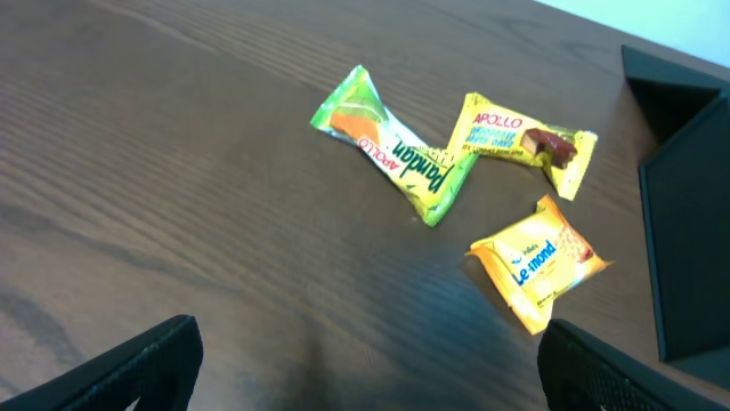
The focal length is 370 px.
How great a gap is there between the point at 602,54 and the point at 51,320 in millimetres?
570

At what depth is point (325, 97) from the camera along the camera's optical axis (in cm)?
31.4

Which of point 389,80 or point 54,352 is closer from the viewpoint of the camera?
point 54,352

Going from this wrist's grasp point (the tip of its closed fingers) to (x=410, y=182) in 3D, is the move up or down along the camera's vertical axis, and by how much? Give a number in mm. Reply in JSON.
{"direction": "up", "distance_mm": 50}

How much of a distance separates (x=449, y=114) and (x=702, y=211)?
190 mm

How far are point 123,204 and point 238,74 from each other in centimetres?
14.7

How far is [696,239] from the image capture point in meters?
0.23

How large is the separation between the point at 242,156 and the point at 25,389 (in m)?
0.17

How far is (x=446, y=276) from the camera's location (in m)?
0.23

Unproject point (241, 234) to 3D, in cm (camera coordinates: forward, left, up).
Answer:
(22.5, 7.8, -1.7)

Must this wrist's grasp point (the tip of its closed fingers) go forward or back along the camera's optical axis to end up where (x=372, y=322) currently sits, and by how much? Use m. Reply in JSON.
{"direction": "forward", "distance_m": 0.111}

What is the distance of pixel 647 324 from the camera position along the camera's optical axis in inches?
9.20

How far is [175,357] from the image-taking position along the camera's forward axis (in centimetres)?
8.4

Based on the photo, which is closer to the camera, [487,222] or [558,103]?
[487,222]

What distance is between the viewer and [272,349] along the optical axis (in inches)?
7.48

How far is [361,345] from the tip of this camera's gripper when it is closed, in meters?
0.11

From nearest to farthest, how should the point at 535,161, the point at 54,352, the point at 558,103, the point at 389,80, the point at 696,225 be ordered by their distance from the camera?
1. the point at 54,352
2. the point at 696,225
3. the point at 535,161
4. the point at 389,80
5. the point at 558,103

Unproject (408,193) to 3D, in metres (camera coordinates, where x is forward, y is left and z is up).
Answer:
(0.250, -0.027, 0.009)

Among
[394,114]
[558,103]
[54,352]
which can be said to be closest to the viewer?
[54,352]

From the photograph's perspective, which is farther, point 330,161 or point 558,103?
point 558,103

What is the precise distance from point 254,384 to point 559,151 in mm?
253

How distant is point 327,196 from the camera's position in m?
0.25

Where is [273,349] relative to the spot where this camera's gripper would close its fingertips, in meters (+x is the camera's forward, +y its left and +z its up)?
(0.095, 0.048, -0.040)

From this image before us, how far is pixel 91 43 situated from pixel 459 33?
357 mm

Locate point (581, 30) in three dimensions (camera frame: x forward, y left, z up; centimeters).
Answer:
(47.8, -27.7, 22.9)

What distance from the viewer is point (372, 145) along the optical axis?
24.9cm

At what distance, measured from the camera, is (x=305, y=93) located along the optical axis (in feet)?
1.02
